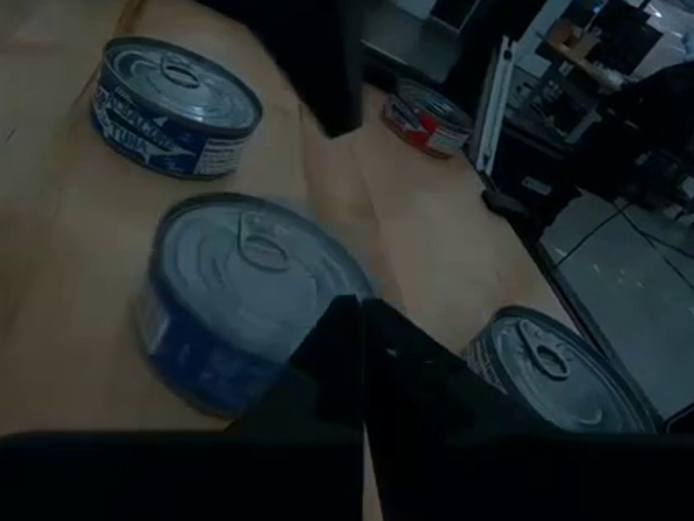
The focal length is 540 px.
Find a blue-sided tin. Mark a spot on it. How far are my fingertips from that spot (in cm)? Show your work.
Where the fingertips would meet: pixel (369, 327), depth ≈ 11.0 cm
Blue-sided tin: pixel (175, 112), depth ≈ 24.7 cm
Ahead = object depth - fingertip depth = 24.7 - 11.0 = 13.7 cm
Right of the fingertips ≈ -7.7 cm
Down from the fingertips ≈ -7.5 cm
Straight-line distance = √(ahead² + right² + down²) = √(13.7² + (-7.7)² + (-7.5)²) = 17.4 cm
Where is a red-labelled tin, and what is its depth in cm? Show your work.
Position in the image: (427, 121)
Edge pixels: (388, 97), (463, 142)
Size in the image = √((463 - 388)² + (142 - 97)²) = 87 px
Physical size ≈ 7.9 cm
Depth = focal length × physical size / size in the image = 540 × 7.9 / 87 = 49.0 cm
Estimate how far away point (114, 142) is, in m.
0.26
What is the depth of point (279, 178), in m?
0.32
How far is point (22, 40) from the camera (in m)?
0.30
